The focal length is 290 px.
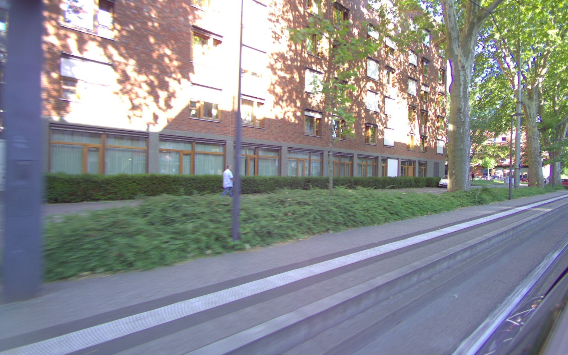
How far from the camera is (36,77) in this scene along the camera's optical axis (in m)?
2.72

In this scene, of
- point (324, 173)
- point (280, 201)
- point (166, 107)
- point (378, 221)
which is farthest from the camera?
point (324, 173)

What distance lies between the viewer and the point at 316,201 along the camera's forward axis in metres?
6.70

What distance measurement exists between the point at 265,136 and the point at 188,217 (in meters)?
15.0

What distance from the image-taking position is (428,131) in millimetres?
36135

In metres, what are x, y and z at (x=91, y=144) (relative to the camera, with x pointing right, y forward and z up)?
(-8.62, 13.46, 1.32)

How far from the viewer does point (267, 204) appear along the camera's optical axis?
6.74 meters

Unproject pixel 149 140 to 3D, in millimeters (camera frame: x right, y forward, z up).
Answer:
(-6658, 14944, 1661)

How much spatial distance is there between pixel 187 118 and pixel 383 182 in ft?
57.8

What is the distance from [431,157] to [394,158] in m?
8.89

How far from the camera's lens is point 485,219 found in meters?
7.76

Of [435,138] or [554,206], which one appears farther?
[435,138]

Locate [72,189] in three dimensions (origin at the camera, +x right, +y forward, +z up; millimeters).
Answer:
(-8006, 11292, -555)

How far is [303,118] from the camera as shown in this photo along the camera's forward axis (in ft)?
72.2

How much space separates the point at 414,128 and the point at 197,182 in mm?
27959

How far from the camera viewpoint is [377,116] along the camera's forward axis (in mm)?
28596

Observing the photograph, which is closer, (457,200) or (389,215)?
(389,215)

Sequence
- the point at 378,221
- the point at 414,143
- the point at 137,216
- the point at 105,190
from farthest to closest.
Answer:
the point at 414,143
the point at 105,190
the point at 378,221
the point at 137,216

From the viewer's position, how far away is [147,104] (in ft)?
48.8

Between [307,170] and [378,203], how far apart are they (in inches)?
598

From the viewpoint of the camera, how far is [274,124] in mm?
20250

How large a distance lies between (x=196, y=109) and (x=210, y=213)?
12.8 meters

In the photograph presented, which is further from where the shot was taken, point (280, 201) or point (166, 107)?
point (166, 107)
